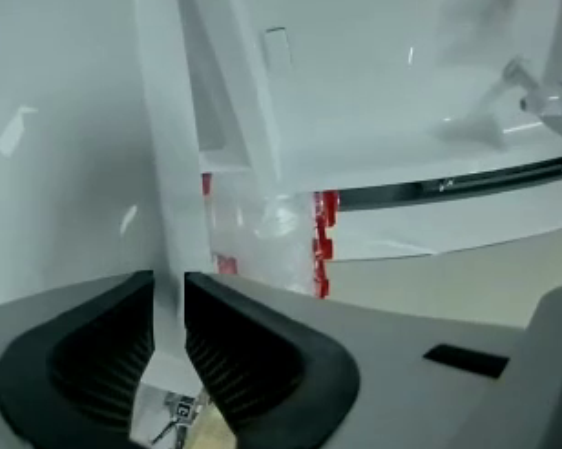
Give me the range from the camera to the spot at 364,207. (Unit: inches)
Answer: About 55 in
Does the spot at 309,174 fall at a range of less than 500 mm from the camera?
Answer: Yes
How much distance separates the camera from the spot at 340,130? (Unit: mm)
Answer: About 258 mm
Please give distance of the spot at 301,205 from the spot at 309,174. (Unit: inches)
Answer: About 13 in
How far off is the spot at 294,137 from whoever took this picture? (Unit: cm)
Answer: About 26 cm
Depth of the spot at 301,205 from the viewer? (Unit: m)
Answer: About 0.59 m
